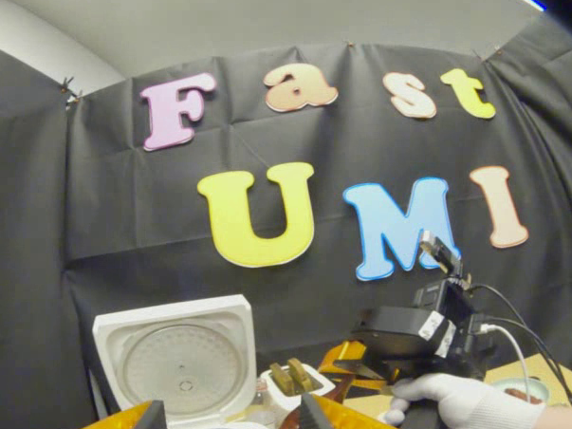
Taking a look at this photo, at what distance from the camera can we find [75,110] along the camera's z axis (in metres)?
0.990

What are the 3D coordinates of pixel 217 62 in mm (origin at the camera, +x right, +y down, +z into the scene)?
(-238, -730, 1092)

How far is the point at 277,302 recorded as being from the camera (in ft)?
2.806

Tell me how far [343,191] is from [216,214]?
1.324 feet

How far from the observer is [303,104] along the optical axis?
103.3 cm

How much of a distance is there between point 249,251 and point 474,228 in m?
0.765

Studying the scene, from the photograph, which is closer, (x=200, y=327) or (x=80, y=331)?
(x=200, y=327)

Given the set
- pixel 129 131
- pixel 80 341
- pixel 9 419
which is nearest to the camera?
pixel 9 419

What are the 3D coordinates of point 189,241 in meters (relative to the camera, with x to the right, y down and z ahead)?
(-0.296, 0.091, 0.893)

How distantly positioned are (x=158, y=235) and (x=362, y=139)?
2.515 ft

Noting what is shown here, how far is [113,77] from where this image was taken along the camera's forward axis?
7.098ft

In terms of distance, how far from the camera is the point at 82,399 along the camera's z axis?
0.630 metres

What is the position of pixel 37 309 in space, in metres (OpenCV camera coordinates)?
(-0.723, 0.292, 0.624)

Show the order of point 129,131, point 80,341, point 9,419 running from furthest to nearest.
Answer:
point 129,131
point 80,341
point 9,419

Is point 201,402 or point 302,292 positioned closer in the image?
point 201,402

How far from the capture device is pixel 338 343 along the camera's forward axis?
825 millimetres

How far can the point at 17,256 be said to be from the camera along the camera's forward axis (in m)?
0.612

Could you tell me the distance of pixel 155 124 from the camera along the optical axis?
39.78 inches

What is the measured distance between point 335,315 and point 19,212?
41.05 inches

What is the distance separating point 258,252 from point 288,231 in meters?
0.117

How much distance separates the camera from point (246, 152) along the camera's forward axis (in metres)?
0.983

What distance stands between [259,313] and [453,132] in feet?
3.355

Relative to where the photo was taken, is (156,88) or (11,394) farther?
(156,88)
